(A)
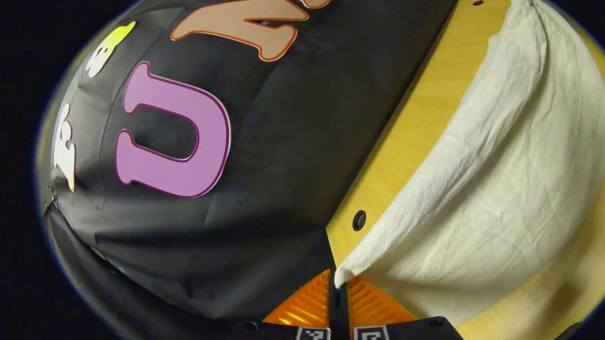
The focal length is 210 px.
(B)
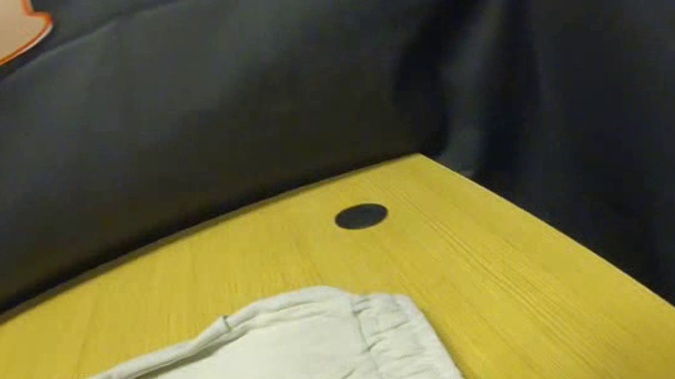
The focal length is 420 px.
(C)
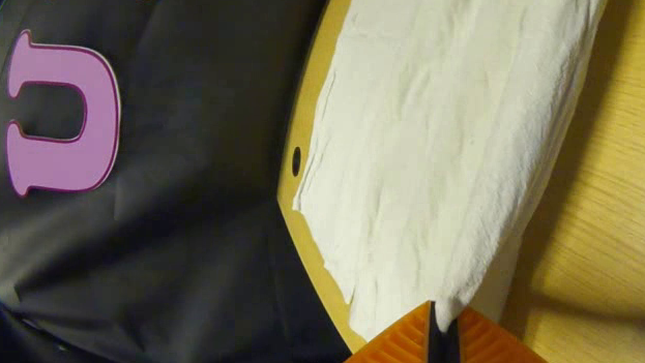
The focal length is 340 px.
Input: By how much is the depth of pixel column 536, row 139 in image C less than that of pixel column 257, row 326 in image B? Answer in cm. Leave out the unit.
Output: 15
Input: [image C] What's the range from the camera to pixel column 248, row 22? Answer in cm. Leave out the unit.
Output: 54
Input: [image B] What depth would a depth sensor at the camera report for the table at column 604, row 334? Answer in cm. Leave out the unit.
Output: 20
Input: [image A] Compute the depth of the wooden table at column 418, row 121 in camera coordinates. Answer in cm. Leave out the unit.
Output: 40
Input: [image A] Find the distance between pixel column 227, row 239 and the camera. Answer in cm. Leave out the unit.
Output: 49
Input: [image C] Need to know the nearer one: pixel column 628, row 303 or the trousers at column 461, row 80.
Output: pixel column 628, row 303
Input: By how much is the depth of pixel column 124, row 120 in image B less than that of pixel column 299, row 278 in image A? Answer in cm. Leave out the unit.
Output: 14
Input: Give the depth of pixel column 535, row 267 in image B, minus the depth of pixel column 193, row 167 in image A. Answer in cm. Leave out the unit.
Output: -13
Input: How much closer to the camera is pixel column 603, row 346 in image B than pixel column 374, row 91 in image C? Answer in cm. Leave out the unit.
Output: 12
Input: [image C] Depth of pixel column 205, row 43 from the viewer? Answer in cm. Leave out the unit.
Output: 53
